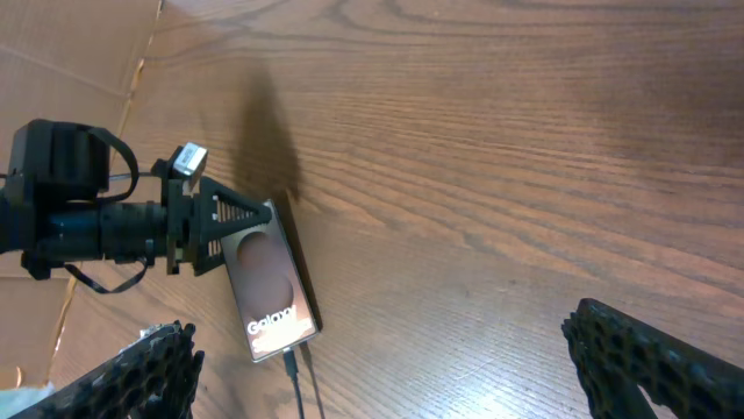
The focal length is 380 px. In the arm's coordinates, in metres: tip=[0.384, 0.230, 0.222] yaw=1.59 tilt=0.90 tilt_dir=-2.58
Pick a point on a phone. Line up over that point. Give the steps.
Phone: at (271, 288)
Spot straight below the gripper: (537, 333)
Error right in the image: about -0.257 m
Error up in the image: about 0.043 m
Image right, in the arm's axes = (cos(yaw), sin(yaw)) = (cos(1.59), sin(1.59)) = (-0.019, 1.000)
Image up, in the arm's axes = (-sin(yaw), cos(yaw)) = (-1.000, -0.019)
Move = error right * image right + error up * image up = -0.257 * (-0.019, 1.000) + 0.043 * (-1.000, -0.019) = (-0.038, -0.258) m
New position = tip + move = (0.384, 0.230) + (-0.038, -0.258) = (0.346, -0.028) m
Length of the move = sqrt((-0.038)^2 + (-0.258)^2) = 0.261 m
Lined up to begin with (within 0.02 m)? 0.261 >= 0.02, so no
